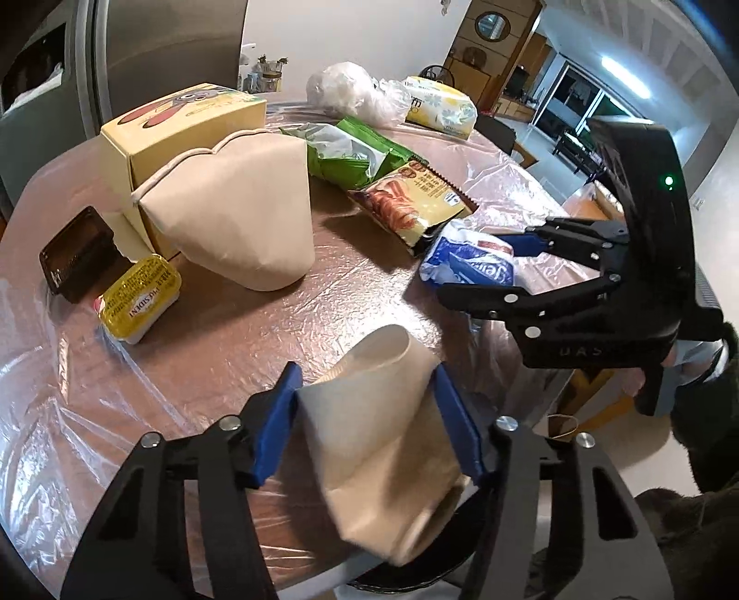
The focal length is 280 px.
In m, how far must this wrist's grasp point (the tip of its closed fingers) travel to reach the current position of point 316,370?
0.024

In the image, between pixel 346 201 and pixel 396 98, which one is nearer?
pixel 346 201

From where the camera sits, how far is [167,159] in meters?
0.100

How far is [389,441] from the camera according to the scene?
103mm

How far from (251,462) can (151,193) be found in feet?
0.299

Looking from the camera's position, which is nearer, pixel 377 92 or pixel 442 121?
pixel 377 92

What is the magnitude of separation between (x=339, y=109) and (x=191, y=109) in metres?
0.198

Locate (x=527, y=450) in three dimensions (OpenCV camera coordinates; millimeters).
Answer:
(44, 41, 61)

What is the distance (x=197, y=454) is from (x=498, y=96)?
13.984 ft

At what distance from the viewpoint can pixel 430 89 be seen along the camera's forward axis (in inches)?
12.09

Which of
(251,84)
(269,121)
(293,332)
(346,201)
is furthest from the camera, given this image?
(251,84)

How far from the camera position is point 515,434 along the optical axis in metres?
0.067

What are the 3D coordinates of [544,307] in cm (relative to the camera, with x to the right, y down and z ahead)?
(8.5, 0.3, 11.7)

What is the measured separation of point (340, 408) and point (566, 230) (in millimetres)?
183

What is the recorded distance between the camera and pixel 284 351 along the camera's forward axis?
132 mm

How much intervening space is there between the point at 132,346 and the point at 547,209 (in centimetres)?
44.1

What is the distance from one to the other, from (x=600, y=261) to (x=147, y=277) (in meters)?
0.260

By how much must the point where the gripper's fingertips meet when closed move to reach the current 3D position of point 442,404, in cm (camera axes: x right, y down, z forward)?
(2.9, 0.4, -3.0)

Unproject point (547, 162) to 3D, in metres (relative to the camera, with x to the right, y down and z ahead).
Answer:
(2.879, -2.224, 3.450)

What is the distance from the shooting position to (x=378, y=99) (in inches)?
10.17

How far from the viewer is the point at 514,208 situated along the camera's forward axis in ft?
0.904

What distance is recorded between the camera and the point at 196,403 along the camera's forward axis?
0.347 ft

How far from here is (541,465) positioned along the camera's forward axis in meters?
0.059

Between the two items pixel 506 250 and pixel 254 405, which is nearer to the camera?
pixel 254 405

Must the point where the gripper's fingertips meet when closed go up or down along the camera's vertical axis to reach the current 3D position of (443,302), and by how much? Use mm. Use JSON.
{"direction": "up", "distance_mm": 35}

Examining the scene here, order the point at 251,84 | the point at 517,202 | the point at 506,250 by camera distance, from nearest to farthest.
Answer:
the point at 506,250 < the point at 517,202 < the point at 251,84

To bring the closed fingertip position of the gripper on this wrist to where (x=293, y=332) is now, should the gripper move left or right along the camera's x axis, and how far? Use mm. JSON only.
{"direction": "left", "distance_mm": 36}
